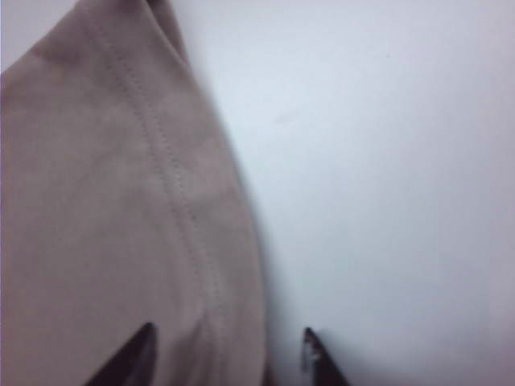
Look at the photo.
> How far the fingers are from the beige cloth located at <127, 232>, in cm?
About 6.1 cm.
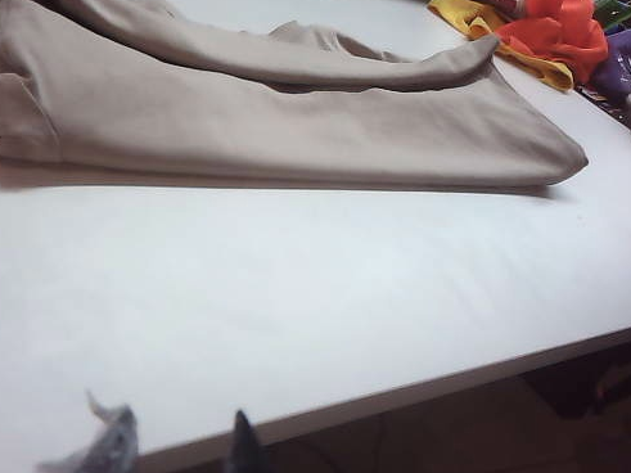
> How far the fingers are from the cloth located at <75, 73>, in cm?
About 27.0 cm.
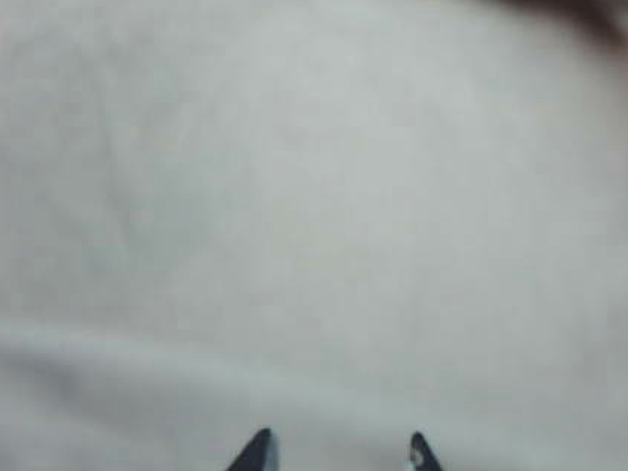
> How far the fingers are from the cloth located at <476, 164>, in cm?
About 11.5 cm.
